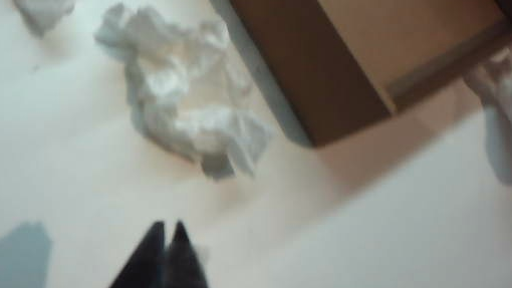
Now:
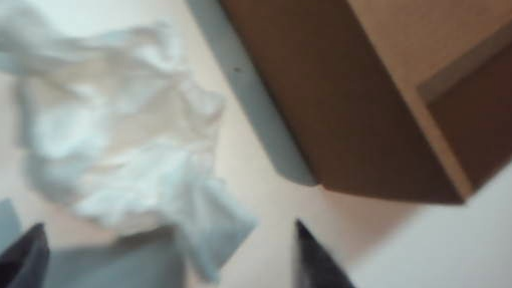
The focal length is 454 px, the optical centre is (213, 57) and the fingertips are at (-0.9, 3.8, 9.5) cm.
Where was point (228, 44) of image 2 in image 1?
[251, 53]
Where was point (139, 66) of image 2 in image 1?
[204, 47]
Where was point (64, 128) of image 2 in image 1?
[163, 82]
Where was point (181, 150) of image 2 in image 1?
[227, 108]
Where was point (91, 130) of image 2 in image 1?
[179, 82]
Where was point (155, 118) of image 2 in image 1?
[211, 88]
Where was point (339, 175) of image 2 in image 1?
[326, 129]
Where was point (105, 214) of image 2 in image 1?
[189, 130]
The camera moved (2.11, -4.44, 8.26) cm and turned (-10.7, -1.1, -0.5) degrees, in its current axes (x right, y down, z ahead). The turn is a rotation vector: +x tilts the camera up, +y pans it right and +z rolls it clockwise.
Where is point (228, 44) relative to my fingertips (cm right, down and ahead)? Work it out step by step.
Same point in image 1: (251, 53)
Lens distortion: small
Without the rotation = (251, 53) rotated by (10.7, 1.1, 0.5) degrees = (261, -33)
Shift in y = -33 - 44 = -77 px
Pixels from centre = -33 - 57 = -90 px
Depth = (focal length · move down - pixels from centre · move ahead) / shift = (454 · (-4.44) - (-90) · 8.26) / (-77) = (-2015.76 - (-743.4)) / (-77) = -1272.36 / (-77) = 16.5 cm
Right of the camera = (x - centre x) · depth / focal length = (228 - 213) · 16.5 / 454 = 0.5 cm
Down from the camera = (y - centre y) · depth / focal length = (44 - 57) · 16.5 / 454 = -0.5 cm
From the fingertips = (right, down, depth) - fingertips = (0.5, -0.5, 16.5) - (-0.9, 3.8, 9.5) = (1.4, -4.3, 7.0) cm
Between the fingers? no
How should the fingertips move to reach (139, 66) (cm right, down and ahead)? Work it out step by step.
Same point in image 1: (204, 47)
Lens distortion: small
Without the rotation = (204, 47) rotated by (10.7, 1.1, 0.5) degrees = (213, -39)
Shift in y = -39 - 66 = -105 px
Pixels from centre = -39 - 57 = -96 px
Depth = (focal length · move down - pixels from centre · move ahead) / shift = (454 · (-4.44) - (-96) · 8.26) / (-105) = (-2015.76 - (-792.96)) / (-105) = -1222.8 / (-105) = 11.6 cm
Right of the camera = (x - centre x) · depth / focal length = (139 - 213) · 11.6 / 454 = -1.9 cm
Down from the camera = (y - centre y) · depth / focal length = (66 - 57) · 11.6 / 454 = 0.2 cm
From the fingertips = (right, down, depth) - fingertips = (-1.9, 0.2, 11.6) - (-0.9, 3.8, 9.5) = (-1.0, -3.6, 2.1) cm
Between the fingers? no
